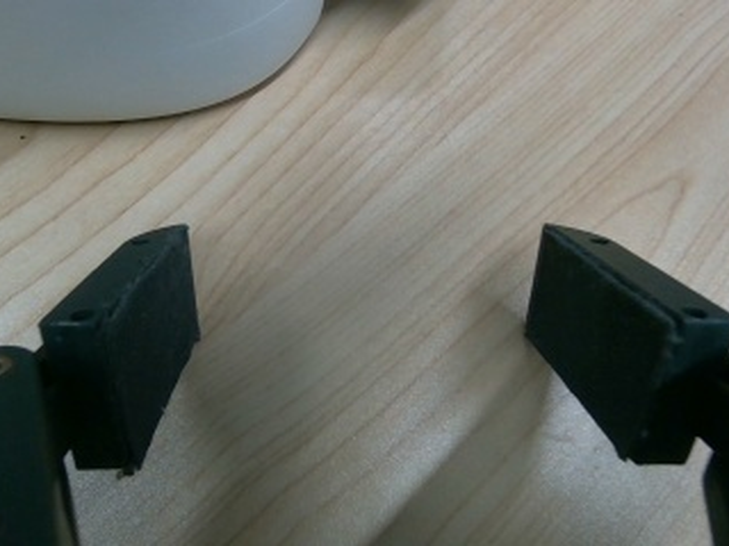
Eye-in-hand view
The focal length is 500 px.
Input: Which one's further back, pixel x=627, y=144 or pixel x=541, y=522?
[A] pixel x=541, y=522 [B] pixel x=627, y=144
Output: B
Input: what is distance between pixel x=538, y=287 and pixel x=588, y=426
[A] 14 cm [B] 3 cm [C] 7 cm
Output: B
Input: From pixel x=438, y=435, how far is pixel x=627, y=144?
[A] 9 cm [B] 5 cm
Output: A
Input: What's the depth to pixel x=538, y=287?
[A] 5 cm [B] 9 cm [C] 2 cm [D] 1 cm
Output: B
Input: Report the depth value at pixel x=438, y=435.
[A] 7 cm [B] 14 cm [C] 19 cm [D] 10 cm
Output: D
Input: what depth is pixel x=272, y=283 at
[A] 27 cm [B] 17 cm [C] 11 cm [D] 7 cm
Output: C
Input: How much is the distance from pixel x=272, y=283 to pixel x=541, y=522?
[A] 7 cm [B] 10 cm
Output: A
Input: From the camera, how far is pixel x=588, y=426?
[A] 10 cm [B] 6 cm
Output: A
